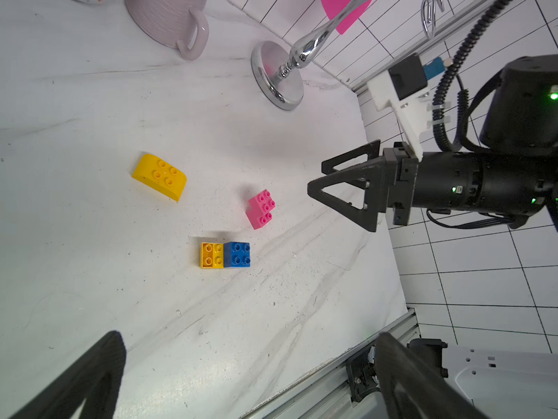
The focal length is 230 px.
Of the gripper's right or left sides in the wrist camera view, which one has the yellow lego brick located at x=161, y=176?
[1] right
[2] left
2
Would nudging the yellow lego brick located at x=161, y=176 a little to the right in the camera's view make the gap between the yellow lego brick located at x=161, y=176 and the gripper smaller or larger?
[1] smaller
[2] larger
1
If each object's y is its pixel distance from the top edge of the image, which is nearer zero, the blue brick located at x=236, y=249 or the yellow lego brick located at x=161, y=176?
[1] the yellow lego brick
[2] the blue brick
1
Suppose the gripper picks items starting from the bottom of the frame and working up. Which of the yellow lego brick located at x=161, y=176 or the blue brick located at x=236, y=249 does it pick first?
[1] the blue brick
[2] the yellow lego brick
1
